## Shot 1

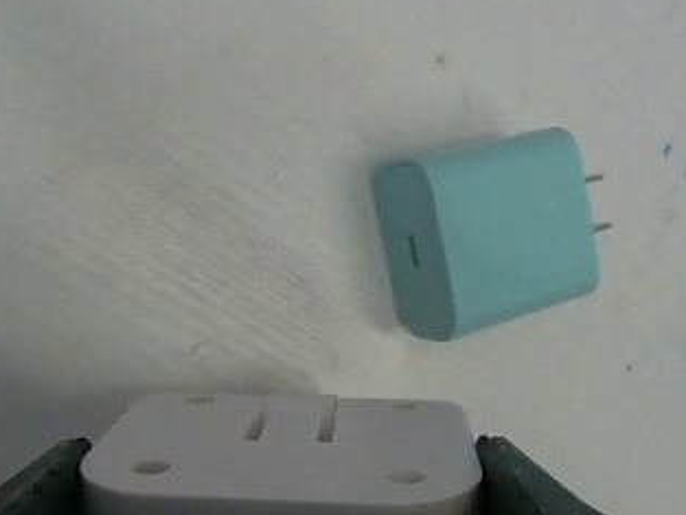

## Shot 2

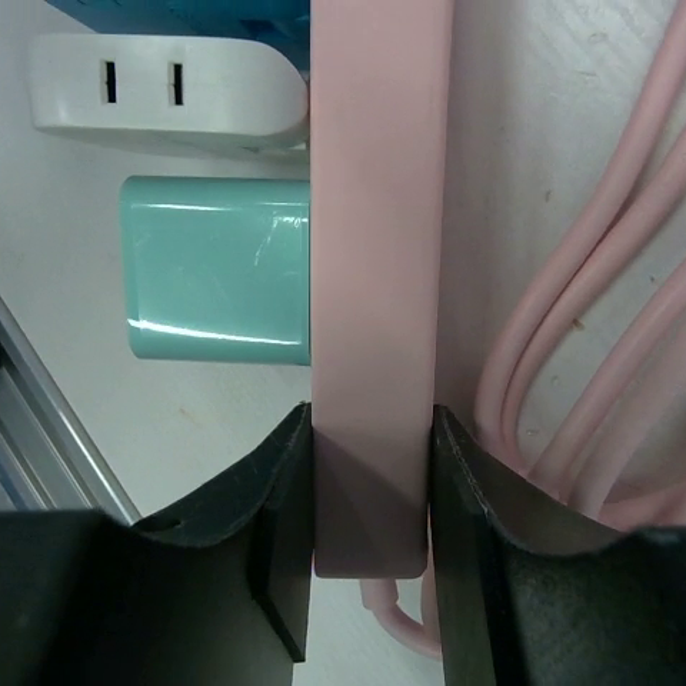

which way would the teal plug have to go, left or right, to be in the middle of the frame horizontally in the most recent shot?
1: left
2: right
2
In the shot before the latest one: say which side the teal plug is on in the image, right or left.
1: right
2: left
1
